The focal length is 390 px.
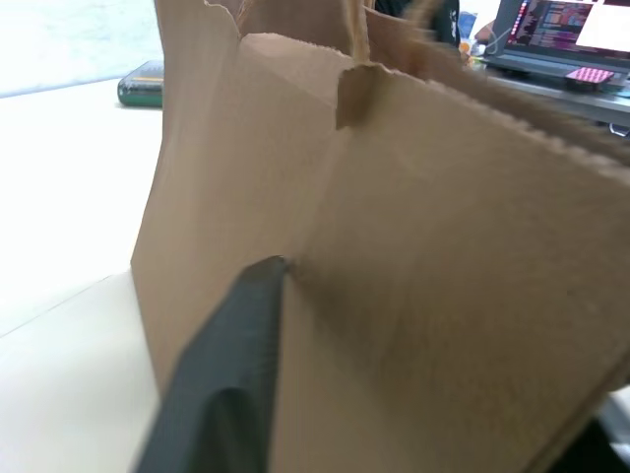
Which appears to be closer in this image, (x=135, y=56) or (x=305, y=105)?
(x=305, y=105)

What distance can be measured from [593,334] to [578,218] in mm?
19

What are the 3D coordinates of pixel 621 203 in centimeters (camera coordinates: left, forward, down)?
(-4.9, 6.0, -0.6)

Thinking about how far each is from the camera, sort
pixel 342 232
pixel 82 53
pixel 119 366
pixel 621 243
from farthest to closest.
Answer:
pixel 82 53 → pixel 119 366 → pixel 342 232 → pixel 621 243

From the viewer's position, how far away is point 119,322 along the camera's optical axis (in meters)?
0.216

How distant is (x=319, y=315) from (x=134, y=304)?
17.6 cm

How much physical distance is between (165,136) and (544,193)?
20.8 centimetres

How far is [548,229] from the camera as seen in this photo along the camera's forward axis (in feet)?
0.219

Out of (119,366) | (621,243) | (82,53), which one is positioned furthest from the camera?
(82,53)

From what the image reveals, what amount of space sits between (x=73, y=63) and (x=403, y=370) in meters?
0.731

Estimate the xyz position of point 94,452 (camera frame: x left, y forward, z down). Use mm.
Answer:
(87, 155, 86)

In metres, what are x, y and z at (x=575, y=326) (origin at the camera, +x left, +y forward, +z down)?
(-0.044, 0.063, 0.015)

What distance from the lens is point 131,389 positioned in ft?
0.593

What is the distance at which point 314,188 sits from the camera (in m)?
0.095

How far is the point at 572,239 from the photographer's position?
65 mm

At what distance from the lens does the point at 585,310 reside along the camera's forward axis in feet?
0.206

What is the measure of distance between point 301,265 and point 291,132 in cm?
3.5

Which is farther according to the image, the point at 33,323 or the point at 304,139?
the point at 33,323

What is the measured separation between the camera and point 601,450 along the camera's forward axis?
5.7 centimetres

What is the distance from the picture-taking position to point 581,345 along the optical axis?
2.47 inches

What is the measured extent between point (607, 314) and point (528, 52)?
4.135 ft

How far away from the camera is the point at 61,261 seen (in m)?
0.257

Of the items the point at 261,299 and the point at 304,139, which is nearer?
the point at 261,299
